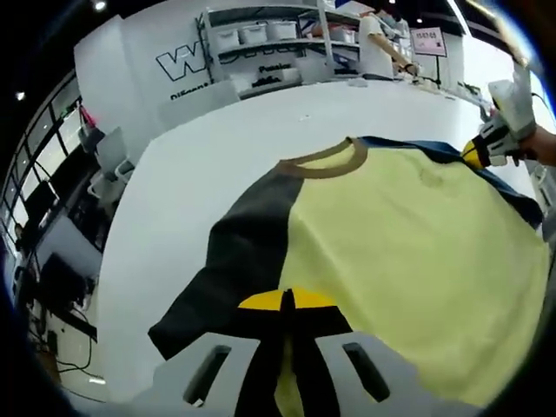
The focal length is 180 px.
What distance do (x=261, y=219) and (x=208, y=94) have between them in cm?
98.4

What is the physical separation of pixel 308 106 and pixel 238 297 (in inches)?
20.87

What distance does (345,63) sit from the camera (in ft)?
8.295

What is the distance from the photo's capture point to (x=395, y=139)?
0.868ft

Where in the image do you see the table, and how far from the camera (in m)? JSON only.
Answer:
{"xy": [208, 165], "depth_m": 0.298}

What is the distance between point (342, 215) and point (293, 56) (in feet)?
10.202

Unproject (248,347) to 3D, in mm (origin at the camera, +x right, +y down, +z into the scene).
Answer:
(-13, 52, 53)

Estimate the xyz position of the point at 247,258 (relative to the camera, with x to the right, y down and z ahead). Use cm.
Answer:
(-2.7, 3.9, 13.8)

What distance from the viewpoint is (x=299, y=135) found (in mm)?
319

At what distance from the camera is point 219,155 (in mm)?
322

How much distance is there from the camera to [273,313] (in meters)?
0.079

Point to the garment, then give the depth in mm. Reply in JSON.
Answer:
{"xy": [408, 252], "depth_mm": 119}

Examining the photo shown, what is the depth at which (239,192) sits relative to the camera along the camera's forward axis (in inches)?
8.72

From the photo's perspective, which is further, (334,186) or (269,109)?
(269,109)

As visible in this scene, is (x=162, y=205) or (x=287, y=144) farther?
(x=287, y=144)

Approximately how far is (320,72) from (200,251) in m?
2.456

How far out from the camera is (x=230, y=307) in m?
0.111

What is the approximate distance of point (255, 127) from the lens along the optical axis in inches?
15.98

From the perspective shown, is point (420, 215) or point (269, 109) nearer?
point (420, 215)
